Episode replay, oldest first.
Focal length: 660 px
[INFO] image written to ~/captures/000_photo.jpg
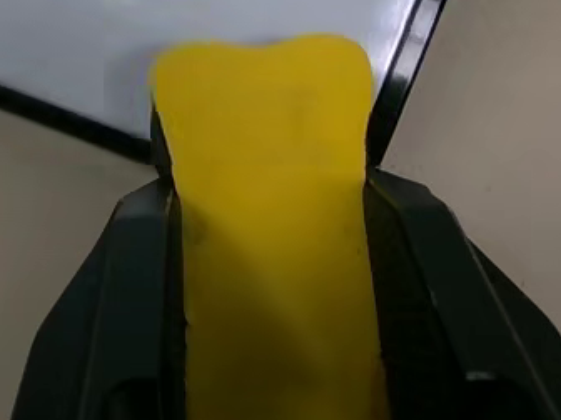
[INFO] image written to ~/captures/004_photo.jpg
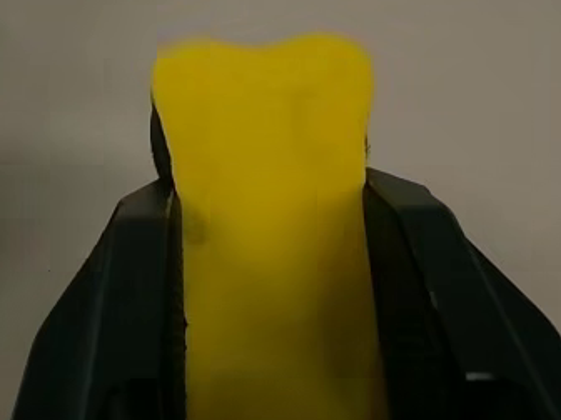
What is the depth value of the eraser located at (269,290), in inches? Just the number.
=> 3.4
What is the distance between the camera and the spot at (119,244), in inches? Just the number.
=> 2.9
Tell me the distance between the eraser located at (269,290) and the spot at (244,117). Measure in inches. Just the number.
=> 1.0
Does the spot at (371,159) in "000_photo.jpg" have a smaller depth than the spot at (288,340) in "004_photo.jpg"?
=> no
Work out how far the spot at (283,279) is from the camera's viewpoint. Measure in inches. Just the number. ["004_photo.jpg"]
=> 3.4
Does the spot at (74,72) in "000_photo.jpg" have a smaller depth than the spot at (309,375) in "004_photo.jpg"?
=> no
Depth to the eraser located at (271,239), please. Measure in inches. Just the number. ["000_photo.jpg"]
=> 3.5
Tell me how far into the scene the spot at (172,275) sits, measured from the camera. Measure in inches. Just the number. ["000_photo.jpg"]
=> 3.0
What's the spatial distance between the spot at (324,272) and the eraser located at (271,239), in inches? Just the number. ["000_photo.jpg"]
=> 0.3
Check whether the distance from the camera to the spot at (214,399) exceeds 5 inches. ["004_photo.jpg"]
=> no
